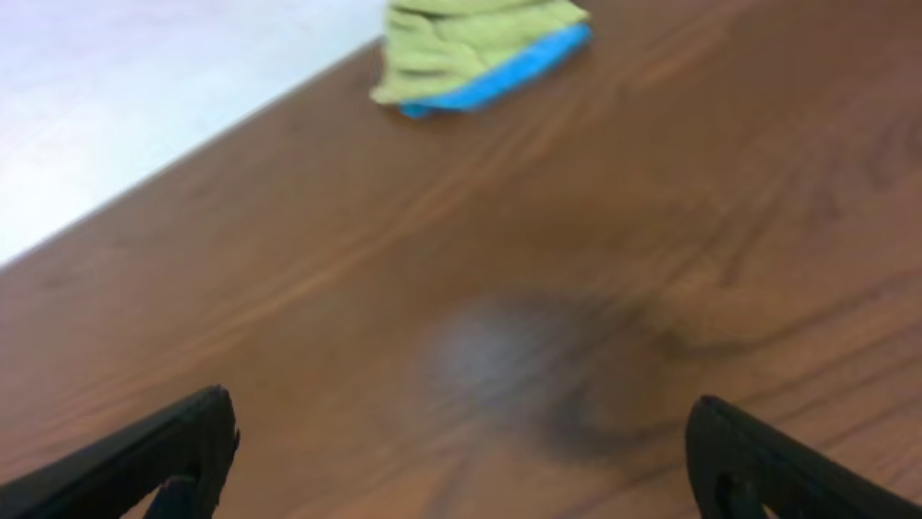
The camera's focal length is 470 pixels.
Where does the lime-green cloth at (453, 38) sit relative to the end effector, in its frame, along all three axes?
left by 0.7 centimeters, up by 7.7 centimeters, forward by 43.0 centimeters
